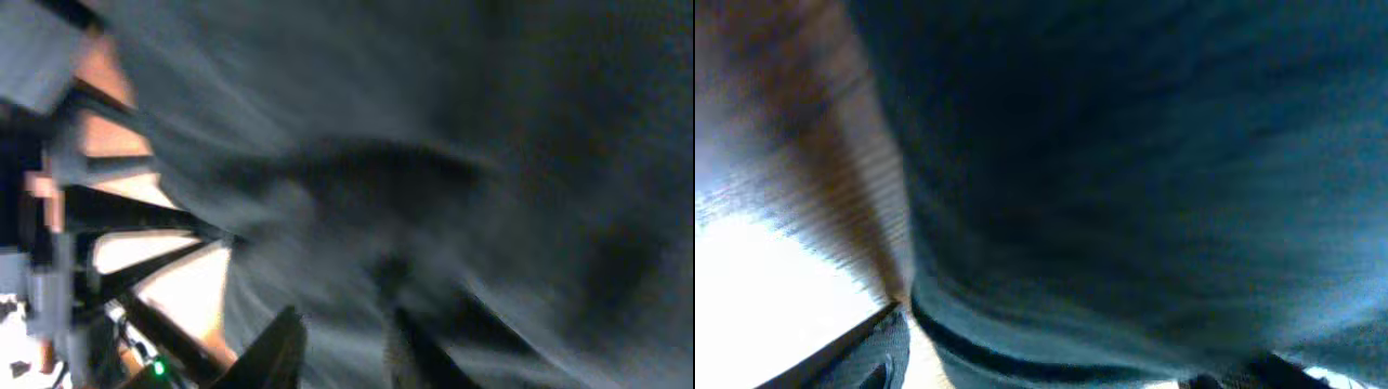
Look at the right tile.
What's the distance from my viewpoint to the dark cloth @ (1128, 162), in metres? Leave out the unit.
0.075
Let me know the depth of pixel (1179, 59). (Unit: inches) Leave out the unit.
2.6
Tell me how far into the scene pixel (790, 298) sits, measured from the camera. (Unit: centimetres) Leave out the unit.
8.1
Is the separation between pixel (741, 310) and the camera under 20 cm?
Yes.
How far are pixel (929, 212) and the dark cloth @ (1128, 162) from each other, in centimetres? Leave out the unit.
4.6
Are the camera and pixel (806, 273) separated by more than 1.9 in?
Yes.
